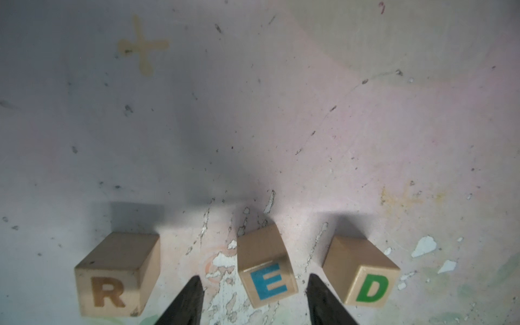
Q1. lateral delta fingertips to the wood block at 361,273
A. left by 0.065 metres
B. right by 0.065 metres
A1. B

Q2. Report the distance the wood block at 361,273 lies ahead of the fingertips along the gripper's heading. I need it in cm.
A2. 1.0 centimetres

